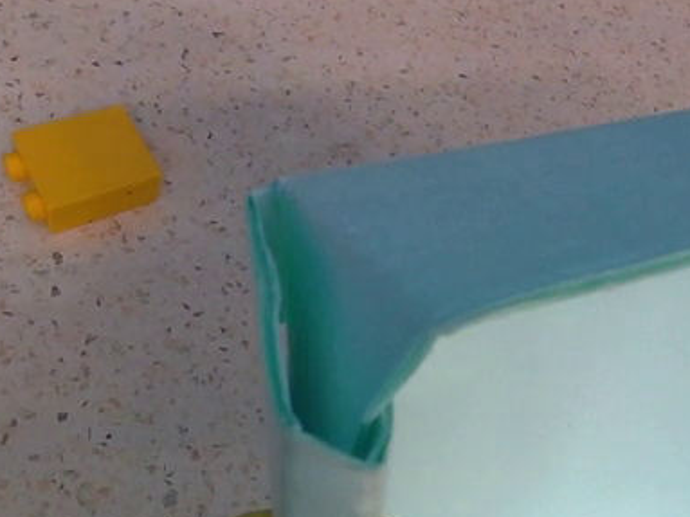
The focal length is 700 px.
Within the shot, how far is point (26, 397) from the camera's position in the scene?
7.69 inches

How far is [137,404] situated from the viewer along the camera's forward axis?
0.20 metres

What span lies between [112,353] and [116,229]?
44 millimetres

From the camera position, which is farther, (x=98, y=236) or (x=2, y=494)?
(x=98, y=236)

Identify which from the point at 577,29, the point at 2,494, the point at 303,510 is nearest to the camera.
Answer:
the point at 303,510

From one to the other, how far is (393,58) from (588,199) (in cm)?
25.8

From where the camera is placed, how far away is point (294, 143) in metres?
0.27

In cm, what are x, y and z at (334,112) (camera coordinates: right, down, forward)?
(-0.5, -5.9, 28.7)

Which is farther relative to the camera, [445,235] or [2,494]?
[2,494]

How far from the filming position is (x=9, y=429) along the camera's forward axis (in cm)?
19.0

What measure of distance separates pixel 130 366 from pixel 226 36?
14.8cm

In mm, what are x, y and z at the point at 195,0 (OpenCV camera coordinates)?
(-63, -107, 294)

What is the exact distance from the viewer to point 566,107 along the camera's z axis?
13.14 inches

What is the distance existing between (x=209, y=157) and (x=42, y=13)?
0.09 m

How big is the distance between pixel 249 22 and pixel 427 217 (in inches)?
10.04

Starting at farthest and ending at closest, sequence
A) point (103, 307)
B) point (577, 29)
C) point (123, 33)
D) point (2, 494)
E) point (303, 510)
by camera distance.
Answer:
point (577, 29) > point (123, 33) > point (103, 307) > point (2, 494) > point (303, 510)

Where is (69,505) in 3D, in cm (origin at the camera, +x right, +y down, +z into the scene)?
(-7.6, 6.8, 18.5)

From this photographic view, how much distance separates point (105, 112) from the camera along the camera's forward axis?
0.23 m

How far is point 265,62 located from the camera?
28.9cm

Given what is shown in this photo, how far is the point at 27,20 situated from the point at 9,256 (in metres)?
0.10

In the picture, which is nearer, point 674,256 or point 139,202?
point 674,256

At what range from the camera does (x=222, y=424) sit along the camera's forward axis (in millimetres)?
209

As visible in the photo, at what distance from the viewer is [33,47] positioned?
0.843ft
